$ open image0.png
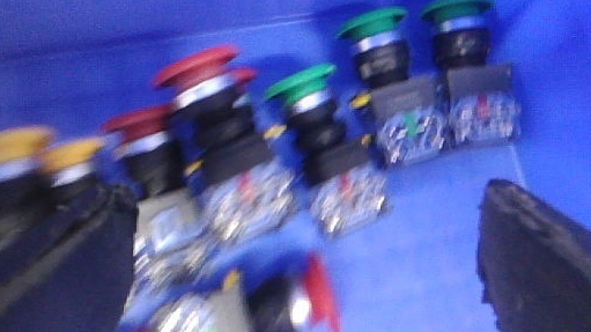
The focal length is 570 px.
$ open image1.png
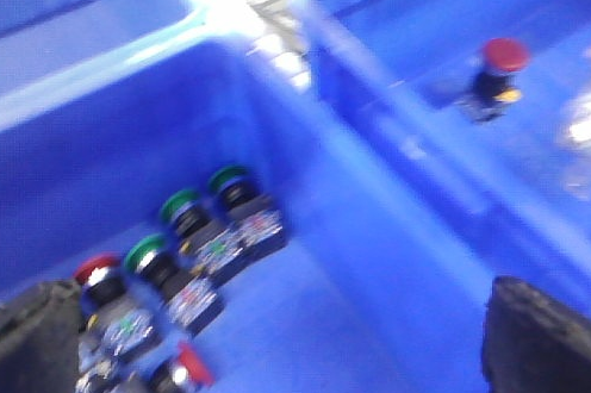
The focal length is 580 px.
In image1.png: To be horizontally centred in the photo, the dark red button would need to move left.
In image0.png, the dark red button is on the left.
